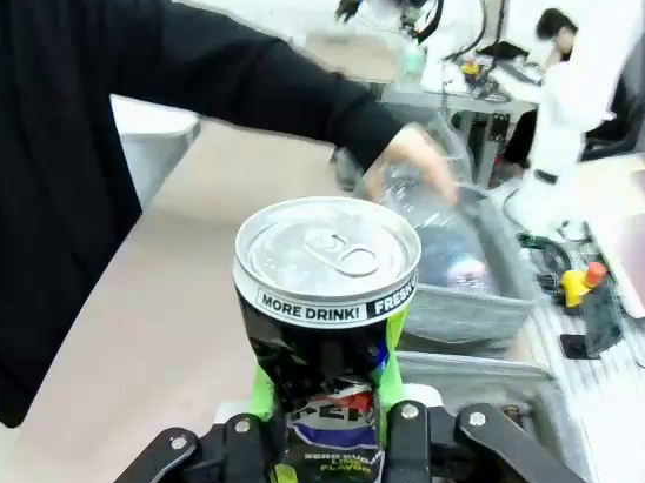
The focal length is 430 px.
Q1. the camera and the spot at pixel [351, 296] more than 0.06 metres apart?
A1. yes

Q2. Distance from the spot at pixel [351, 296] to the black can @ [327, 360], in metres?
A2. 0.019 metres

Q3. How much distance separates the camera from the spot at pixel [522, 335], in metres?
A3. 0.512 metres

